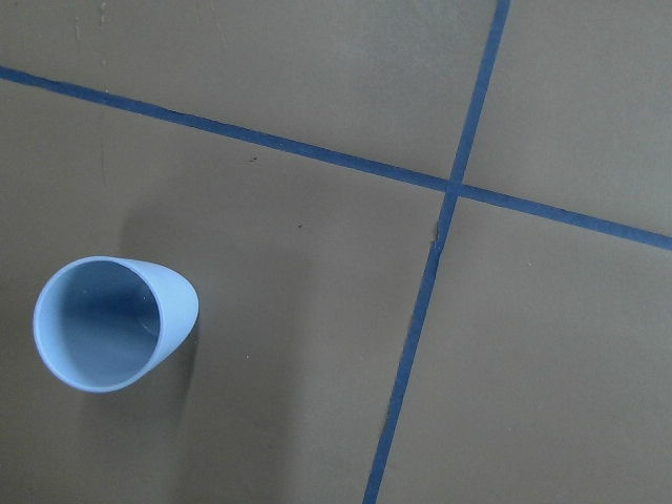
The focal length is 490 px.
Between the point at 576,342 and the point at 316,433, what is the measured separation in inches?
8.43

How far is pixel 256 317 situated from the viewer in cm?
38.2

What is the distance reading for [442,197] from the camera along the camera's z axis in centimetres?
37.9

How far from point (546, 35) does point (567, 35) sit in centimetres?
1.6

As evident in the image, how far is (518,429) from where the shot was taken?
37.7 centimetres

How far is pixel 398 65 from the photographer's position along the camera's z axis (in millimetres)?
381

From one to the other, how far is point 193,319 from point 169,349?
0.06 meters

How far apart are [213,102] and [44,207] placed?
15.9 cm

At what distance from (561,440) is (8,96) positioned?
1.692 feet

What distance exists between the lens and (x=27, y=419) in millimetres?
387

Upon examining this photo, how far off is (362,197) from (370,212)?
0.01 m

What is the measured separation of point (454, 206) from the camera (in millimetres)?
379

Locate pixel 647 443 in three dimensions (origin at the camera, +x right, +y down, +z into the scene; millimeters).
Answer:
(240, 150, 375)

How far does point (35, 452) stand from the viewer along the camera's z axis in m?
0.39

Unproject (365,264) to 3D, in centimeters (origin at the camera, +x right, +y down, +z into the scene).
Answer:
(2.2, 1.1, 38.0)

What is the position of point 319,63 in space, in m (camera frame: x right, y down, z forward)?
(-0.014, -0.147, 0.382)

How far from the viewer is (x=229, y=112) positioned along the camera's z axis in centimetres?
38.4

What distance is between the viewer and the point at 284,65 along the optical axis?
1.257 ft
